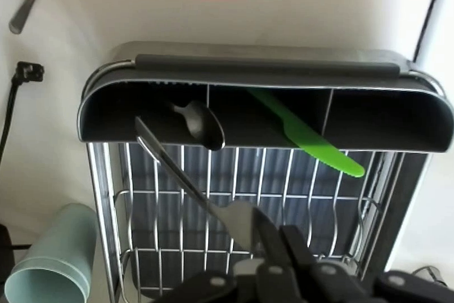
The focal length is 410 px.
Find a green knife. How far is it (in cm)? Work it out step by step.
Position in the image: (314, 143)
Opposite edges: (247, 90), (355, 177)
Size in the image = √((355 − 247)² + (177 − 90)²) = 139 px
Physical size ≈ 12.3 cm
Distance = focal length × physical size ÷ size in the image = 410 × 12.3 ÷ 139 = 36.3 cm
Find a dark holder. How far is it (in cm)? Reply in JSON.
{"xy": [263, 70], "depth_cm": 32.3}
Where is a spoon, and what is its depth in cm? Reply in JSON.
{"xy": [205, 125], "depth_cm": 32.8}
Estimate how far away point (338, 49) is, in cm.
43.2
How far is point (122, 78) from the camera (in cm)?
31.3
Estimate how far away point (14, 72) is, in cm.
46.2
